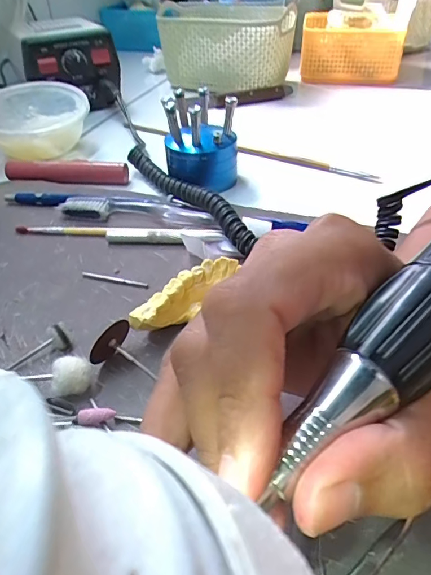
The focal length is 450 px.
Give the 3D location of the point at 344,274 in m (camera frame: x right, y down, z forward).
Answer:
(0.034, -0.003, 0.117)

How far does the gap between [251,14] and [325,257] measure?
1.928 feet

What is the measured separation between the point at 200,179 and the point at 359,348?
27.0 cm

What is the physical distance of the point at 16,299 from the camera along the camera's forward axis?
0.858 feet

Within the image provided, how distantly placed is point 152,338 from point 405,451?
0.509 ft

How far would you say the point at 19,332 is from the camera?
243mm

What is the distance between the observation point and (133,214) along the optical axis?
0.333 m

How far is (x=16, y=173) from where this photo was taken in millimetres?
385

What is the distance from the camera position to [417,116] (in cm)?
60.4

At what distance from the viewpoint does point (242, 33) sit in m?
0.502

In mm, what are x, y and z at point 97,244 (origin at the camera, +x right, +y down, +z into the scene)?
(-80, -29, 305)

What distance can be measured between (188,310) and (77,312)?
0.216ft

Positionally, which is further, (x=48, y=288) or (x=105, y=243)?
(x=105, y=243)

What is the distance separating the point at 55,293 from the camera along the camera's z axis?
0.880 feet

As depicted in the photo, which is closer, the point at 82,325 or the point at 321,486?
the point at 321,486

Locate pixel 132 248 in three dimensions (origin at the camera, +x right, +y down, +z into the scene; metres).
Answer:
(-0.056, -0.026, 0.301)

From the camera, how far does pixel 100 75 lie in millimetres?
523

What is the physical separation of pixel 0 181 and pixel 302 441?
374 millimetres

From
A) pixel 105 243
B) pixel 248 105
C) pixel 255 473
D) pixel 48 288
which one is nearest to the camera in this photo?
pixel 255 473

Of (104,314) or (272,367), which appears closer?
(272,367)

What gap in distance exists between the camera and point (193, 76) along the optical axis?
0.568m

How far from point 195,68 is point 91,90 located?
133 millimetres

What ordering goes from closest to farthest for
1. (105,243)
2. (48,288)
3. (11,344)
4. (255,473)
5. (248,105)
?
(255,473), (11,344), (48,288), (105,243), (248,105)
